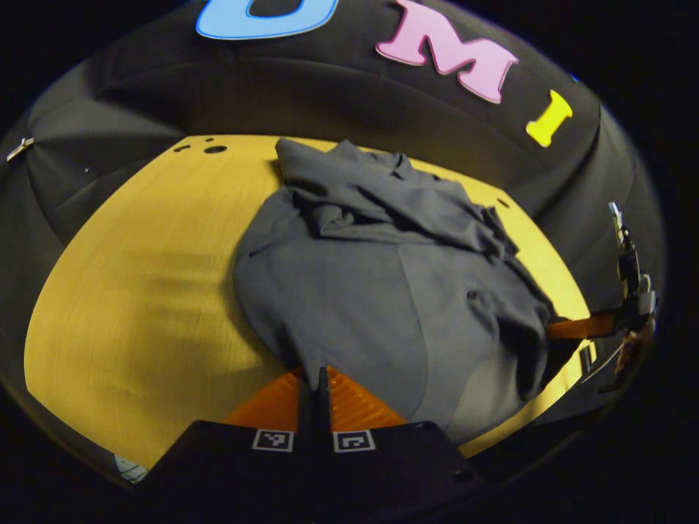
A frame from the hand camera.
The spot at pixel (327, 290) — depth? Use centimetres.
roughly 23.1 centimeters
The spot at pixel (409, 191) — depth? Use centimetres.
roughly 36.2 centimeters
The spot at pixel (378, 263) — depth? Use centimetres.
roughly 27.5 centimeters
The spot at pixel (395, 209) — depth? Use centimetres.
roughly 30.2 centimeters
The spot at pixel (386, 163) — depth? Use centimetres.
roughly 52.4 centimeters
